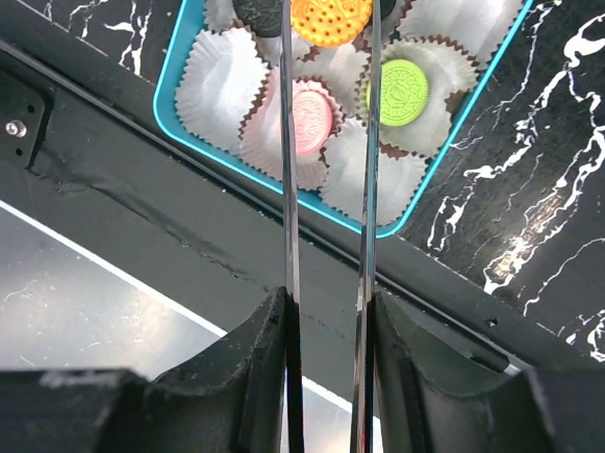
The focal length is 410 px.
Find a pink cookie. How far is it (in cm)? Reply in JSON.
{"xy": [313, 117], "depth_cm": 28.5}
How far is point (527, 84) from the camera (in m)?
0.284
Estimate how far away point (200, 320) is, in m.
0.378
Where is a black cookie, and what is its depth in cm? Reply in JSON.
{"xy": [262, 16], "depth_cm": 27.5}
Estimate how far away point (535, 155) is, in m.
0.298
